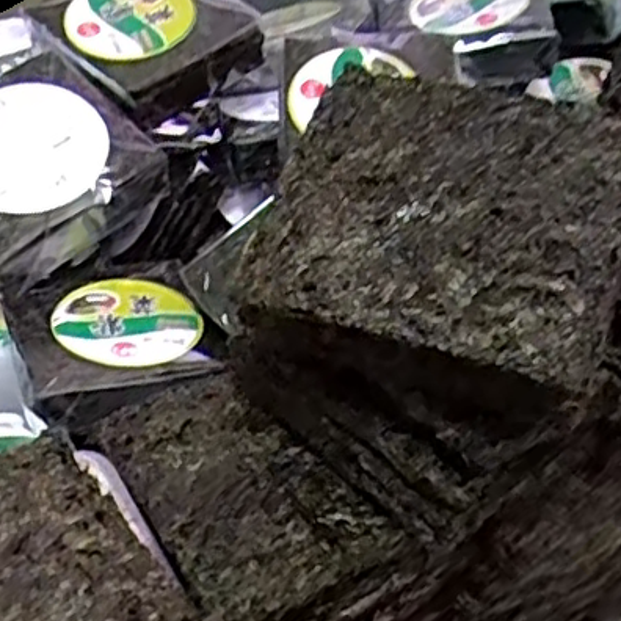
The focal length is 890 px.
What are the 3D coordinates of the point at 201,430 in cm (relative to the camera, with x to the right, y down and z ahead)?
(-7.5, 8.3, 61.0)

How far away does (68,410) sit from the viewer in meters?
0.761

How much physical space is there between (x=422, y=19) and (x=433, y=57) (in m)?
0.163

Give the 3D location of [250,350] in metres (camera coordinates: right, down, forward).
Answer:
(-0.042, 0.028, 0.609)

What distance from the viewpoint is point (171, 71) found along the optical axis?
3.119 feet

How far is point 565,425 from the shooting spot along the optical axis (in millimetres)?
502

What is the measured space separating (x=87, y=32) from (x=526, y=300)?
0.682 m

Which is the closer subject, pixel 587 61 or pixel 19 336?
pixel 19 336

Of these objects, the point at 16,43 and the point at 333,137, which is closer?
the point at 333,137

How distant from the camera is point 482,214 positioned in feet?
1.665

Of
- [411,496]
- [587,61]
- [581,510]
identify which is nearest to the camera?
[411,496]

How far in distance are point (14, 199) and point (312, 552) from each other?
504mm

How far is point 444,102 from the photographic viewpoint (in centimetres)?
56.0

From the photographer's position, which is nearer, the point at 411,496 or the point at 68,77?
the point at 411,496

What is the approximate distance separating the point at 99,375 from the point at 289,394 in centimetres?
25.5

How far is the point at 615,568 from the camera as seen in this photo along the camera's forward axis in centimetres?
69.1

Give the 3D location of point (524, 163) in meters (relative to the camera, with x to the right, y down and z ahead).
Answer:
(0.122, -0.084, 0.519)

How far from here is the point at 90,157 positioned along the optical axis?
2.893ft

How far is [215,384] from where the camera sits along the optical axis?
0.647 metres

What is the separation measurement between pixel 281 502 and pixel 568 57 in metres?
0.941

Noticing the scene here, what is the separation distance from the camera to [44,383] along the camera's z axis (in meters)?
0.763

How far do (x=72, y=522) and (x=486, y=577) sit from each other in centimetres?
31.7

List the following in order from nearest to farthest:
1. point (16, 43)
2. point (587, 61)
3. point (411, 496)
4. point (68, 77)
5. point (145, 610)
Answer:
point (145, 610), point (411, 496), point (68, 77), point (16, 43), point (587, 61)
